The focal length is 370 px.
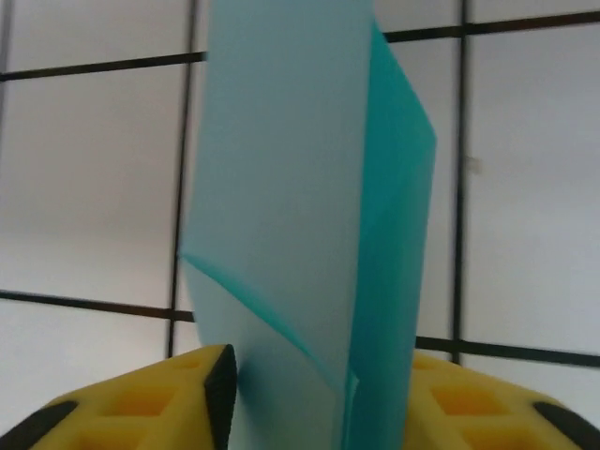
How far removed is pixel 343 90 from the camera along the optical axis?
118 mm

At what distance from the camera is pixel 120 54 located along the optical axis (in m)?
0.15

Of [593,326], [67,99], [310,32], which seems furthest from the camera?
[67,99]

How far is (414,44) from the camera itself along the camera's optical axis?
0.12 m

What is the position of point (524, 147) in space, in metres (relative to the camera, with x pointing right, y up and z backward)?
(0.069, 0.024, -0.111)

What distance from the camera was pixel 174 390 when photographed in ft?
0.23

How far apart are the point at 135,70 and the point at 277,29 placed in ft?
0.21

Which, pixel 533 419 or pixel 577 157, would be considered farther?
pixel 577 157

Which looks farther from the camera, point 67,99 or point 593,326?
point 67,99

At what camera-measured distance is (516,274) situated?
0.11 metres

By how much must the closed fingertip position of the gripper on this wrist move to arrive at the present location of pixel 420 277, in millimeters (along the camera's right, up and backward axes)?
(37, 19, -22)

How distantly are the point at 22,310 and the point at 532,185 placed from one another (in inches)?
8.04

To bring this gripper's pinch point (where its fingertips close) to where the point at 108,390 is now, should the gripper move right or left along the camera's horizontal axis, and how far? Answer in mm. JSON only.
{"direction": "left", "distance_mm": 37}

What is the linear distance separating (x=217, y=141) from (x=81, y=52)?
8.3 cm

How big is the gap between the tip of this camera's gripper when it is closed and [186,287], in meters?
0.06

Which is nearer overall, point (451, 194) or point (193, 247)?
point (451, 194)

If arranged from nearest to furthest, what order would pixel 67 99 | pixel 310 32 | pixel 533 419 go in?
1. pixel 533 419
2. pixel 310 32
3. pixel 67 99

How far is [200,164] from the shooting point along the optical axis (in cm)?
13.9

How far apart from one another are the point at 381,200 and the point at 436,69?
48mm

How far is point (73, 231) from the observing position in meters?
0.16

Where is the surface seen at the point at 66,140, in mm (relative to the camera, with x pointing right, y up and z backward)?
(-101, 38, -160)

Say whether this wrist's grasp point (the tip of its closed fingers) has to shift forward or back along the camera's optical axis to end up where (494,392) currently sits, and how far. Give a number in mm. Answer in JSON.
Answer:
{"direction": "back", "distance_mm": 27}

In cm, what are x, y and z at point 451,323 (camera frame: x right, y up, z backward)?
(4.7, -3.0, -11.4)

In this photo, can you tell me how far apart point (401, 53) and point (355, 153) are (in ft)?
0.13

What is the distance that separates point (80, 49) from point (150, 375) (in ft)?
0.50

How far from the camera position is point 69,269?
0.509 feet

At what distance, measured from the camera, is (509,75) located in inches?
4.48
